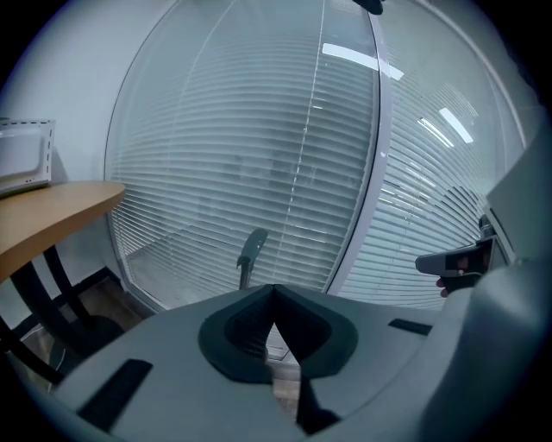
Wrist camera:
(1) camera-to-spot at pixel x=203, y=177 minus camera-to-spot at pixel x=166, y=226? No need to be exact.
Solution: -5 centimetres
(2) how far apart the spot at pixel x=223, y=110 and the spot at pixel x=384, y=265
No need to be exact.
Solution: 58 centimetres
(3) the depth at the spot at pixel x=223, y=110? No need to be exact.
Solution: 25 centimetres
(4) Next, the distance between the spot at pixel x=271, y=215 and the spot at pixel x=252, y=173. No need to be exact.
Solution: 10 centimetres
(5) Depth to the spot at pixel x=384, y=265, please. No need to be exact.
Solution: 29 centimetres
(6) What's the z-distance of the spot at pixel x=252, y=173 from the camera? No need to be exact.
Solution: 28 centimetres
